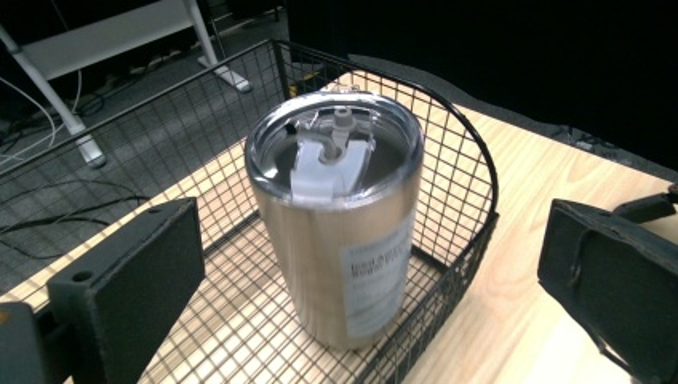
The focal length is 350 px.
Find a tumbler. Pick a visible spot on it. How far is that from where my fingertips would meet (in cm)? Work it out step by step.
Where the fingertips would meet: pixel (368, 215), depth ≈ 11.4 cm
Tumbler: pixel (339, 223), depth ≈ 14.9 cm
Forward = object depth - fingertip depth = 14.9 - 11.4 = 3.5 cm
Right of the fingertips ≈ -0.9 cm
Down from the fingertips ≈ 0.6 cm
Distance = √(forward² + right² + down²) = √(3.5² + (-0.9)² + 0.6²) = 3.7 cm
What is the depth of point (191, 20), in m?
1.749
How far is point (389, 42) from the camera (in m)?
1.340
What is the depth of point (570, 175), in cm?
37.3
